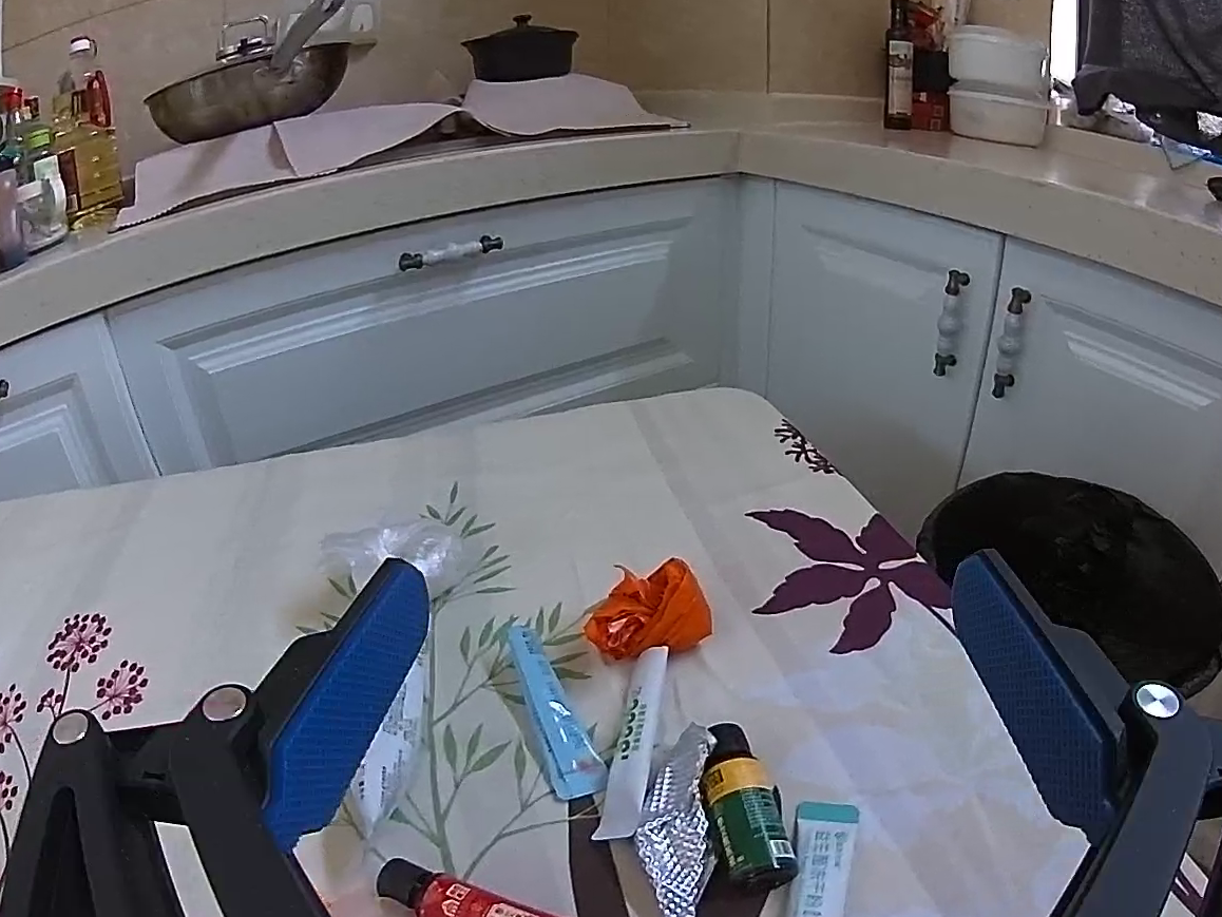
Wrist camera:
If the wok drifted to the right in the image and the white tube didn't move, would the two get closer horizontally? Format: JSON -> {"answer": "yes"}
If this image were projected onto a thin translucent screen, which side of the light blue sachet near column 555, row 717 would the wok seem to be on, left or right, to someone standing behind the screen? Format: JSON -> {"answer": "right"}
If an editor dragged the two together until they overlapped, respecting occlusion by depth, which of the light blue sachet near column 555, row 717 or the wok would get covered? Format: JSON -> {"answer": "the wok"}
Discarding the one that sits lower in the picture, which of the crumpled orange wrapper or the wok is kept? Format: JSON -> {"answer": "the wok"}
